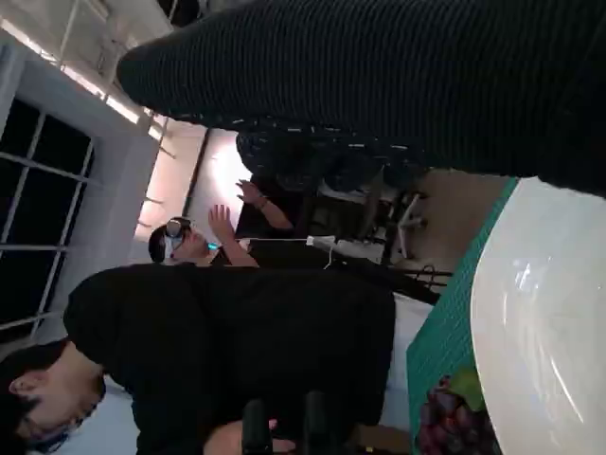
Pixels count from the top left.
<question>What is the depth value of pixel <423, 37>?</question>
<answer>2.4 inches from the camera.</answer>
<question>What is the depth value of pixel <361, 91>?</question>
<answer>2.7 inches from the camera.</answer>
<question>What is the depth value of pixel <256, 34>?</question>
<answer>2.9 inches from the camera.</answer>
